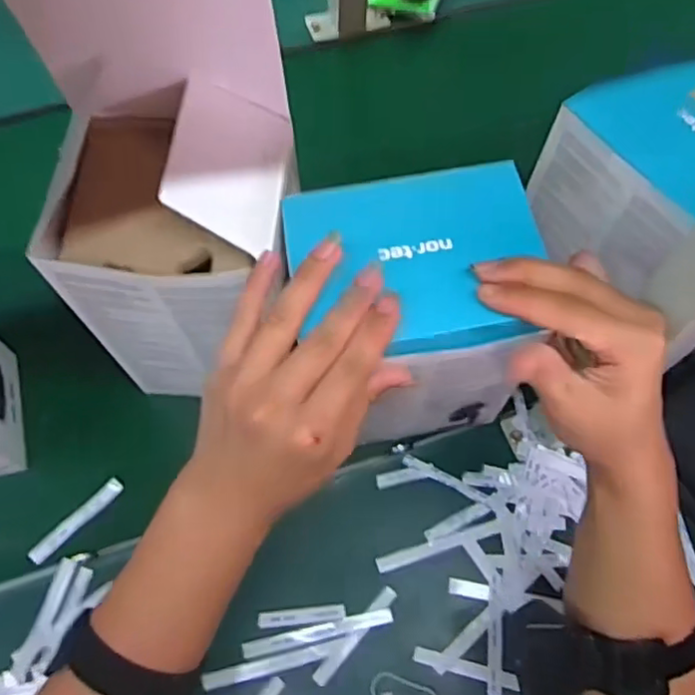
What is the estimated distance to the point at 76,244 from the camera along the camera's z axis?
1.327 feet

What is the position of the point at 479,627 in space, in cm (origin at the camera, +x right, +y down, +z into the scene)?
(10.4, 22.2, 51.2)

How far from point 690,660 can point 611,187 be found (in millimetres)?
309

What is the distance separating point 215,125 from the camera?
402 mm

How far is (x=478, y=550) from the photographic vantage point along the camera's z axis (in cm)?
53.7

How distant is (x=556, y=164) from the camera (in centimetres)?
48.4

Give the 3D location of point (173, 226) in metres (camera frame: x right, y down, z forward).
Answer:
(-0.112, -0.078, 0.413)

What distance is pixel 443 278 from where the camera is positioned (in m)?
0.371

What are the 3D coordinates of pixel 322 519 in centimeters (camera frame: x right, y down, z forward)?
(-2.1, 14.3, 53.8)

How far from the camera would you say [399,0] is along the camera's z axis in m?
0.801

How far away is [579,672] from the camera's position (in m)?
0.406

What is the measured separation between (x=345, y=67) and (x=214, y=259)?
490 millimetres

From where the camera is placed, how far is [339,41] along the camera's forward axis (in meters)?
0.787

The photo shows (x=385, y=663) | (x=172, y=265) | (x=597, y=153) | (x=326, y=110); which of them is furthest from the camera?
(x=326, y=110)

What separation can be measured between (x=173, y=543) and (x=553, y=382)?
0.736ft

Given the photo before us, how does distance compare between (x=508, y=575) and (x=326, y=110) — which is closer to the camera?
(x=508, y=575)

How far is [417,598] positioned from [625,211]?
0.335 metres

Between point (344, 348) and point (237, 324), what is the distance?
0.200 ft

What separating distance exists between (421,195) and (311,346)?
130 mm

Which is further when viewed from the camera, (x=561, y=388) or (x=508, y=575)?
(x=508, y=575)

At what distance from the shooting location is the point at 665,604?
392 mm

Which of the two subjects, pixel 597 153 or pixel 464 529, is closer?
pixel 597 153

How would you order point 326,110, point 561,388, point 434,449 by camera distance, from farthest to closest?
point 326,110
point 434,449
point 561,388
